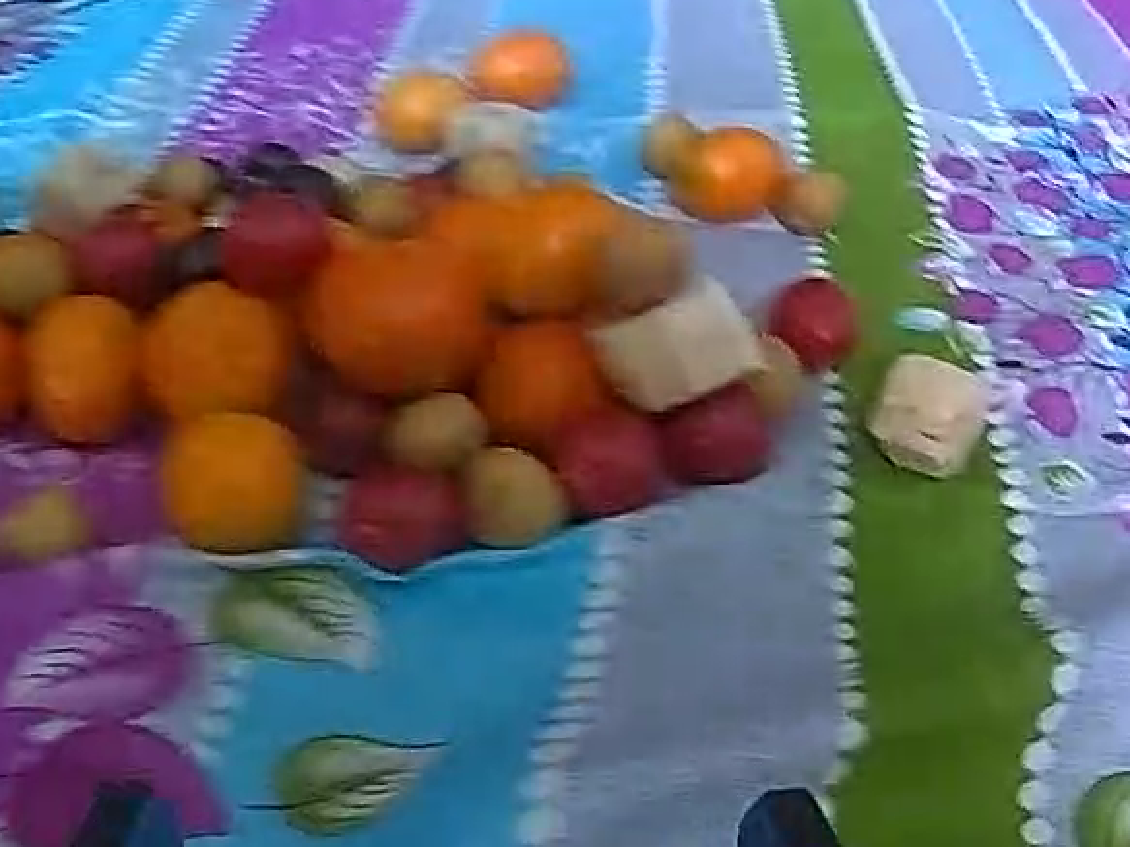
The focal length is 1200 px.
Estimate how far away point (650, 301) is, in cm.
28.5
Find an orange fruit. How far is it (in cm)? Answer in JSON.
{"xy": [233, 470], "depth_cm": 28.4}
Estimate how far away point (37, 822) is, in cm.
23.4
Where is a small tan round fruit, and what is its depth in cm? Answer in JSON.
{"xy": [439, 435], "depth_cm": 29.7}
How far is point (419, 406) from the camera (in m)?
0.301
